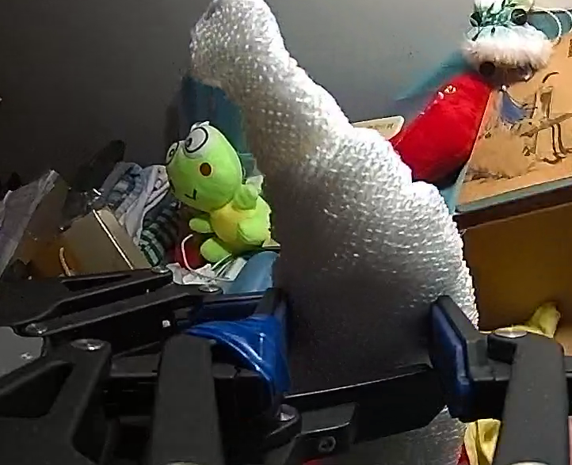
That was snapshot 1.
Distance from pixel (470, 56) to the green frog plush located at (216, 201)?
37.6 cm
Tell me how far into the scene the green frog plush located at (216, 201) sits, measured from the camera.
78.9 cm
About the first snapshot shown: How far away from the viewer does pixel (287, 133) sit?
14.1 cm
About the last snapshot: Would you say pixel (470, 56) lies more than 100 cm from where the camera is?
no
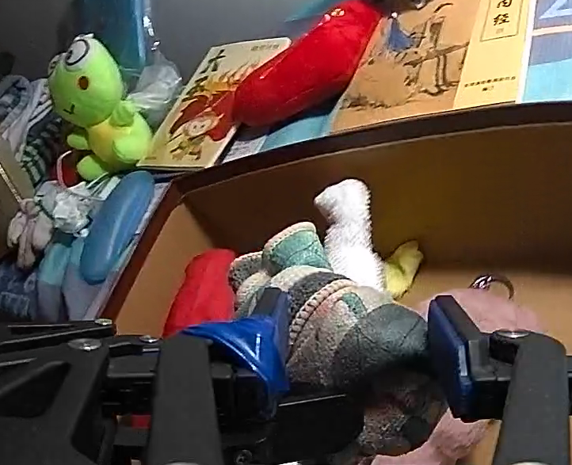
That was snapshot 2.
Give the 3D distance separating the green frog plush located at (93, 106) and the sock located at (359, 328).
65.8 cm
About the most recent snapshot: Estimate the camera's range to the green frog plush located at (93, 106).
71.3 cm
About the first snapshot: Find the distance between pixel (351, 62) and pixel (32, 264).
58.9 cm
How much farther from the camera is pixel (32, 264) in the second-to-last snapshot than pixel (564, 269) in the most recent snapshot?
57.1 cm
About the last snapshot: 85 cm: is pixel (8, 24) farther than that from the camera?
yes
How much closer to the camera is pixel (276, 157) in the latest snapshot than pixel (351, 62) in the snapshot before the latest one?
44.1 cm
